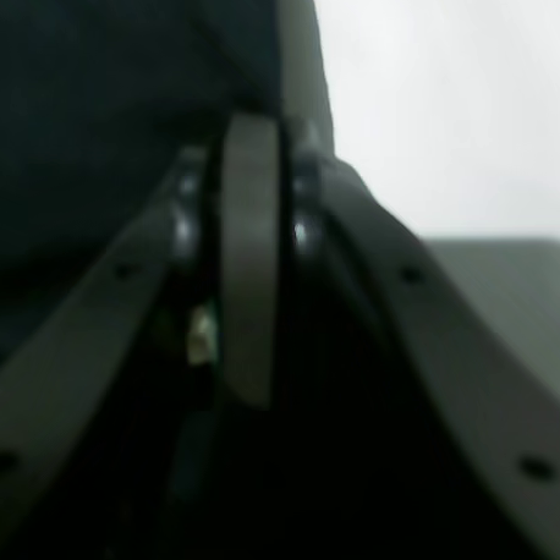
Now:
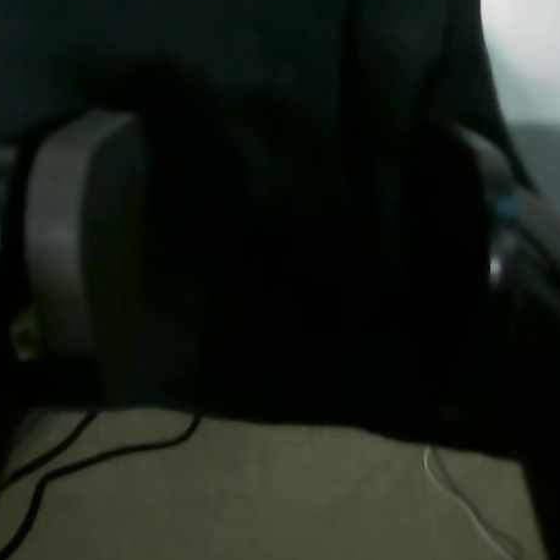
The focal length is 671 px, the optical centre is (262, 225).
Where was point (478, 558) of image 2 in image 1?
out of view
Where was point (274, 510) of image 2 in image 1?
out of view
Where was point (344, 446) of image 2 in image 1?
out of view
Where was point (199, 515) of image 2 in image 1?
out of view
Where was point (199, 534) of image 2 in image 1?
out of view
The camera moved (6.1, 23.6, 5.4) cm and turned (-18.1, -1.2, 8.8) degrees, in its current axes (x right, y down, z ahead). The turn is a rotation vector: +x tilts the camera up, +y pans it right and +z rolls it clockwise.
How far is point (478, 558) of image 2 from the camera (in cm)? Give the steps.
Same point in image 1: out of view, so can't triangulate
Depth by eye: about 108.6 cm
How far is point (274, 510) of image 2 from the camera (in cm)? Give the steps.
Same point in image 1: out of view, so can't triangulate
Depth by eye: about 112.6 cm
